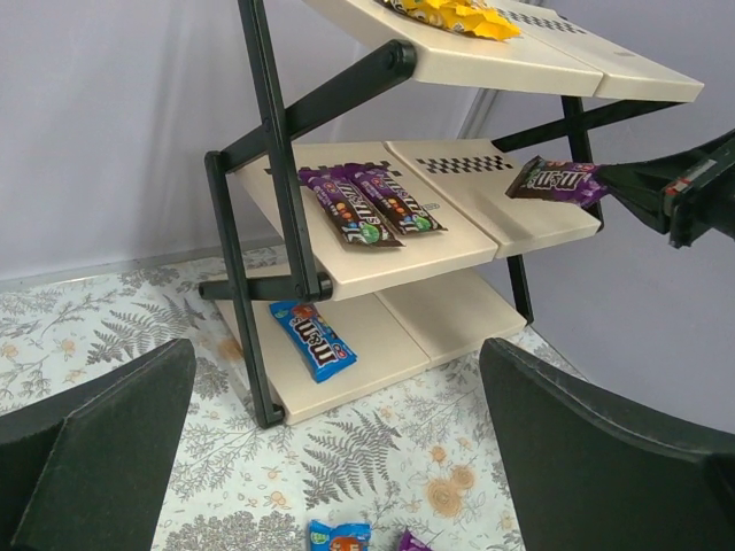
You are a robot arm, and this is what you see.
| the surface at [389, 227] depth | 524mm. |
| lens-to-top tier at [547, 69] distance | 399mm. |
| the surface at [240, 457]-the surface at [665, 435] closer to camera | The surface at [665, 435]. |
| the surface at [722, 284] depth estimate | 713mm. |
